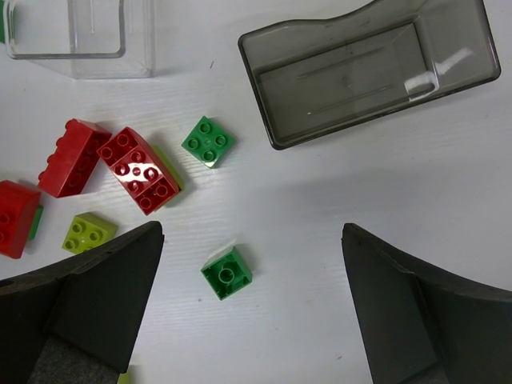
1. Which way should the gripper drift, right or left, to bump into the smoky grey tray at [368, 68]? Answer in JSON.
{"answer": "right"}
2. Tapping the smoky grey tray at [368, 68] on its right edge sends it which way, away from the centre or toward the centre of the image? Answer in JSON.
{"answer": "toward the centre"}
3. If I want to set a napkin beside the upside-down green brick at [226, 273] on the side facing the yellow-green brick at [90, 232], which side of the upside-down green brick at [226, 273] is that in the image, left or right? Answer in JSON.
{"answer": "left"}
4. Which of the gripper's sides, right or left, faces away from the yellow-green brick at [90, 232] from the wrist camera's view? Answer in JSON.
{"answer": "right"}
